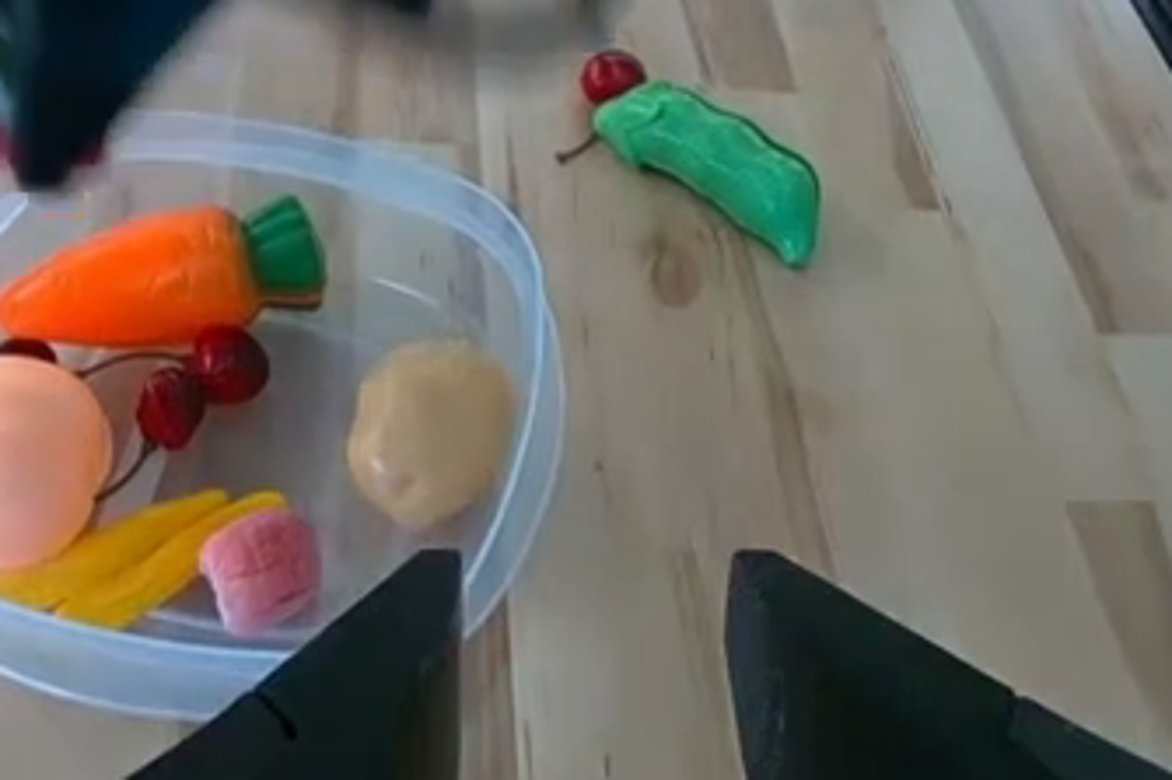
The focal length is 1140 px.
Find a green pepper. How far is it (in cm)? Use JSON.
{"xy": [669, 134], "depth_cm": 41.5}
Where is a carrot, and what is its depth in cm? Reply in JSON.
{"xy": [180, 267], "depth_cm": 31.9}
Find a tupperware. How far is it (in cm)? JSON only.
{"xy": [428, 250], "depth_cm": 38.8}
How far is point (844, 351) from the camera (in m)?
0.39
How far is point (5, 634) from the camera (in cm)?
28.4
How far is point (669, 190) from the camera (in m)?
0.43
